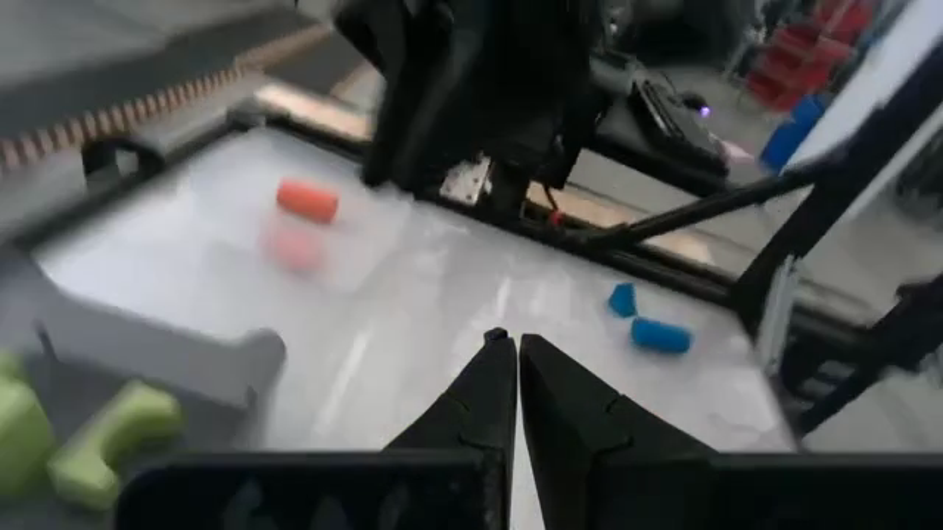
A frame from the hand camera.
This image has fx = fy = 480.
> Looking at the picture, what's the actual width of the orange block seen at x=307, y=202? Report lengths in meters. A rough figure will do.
Around 0.04 m across.
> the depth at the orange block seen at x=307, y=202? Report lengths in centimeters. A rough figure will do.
Estimated at 51 cm.
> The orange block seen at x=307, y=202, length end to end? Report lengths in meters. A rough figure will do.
Approximately 0.07 m.
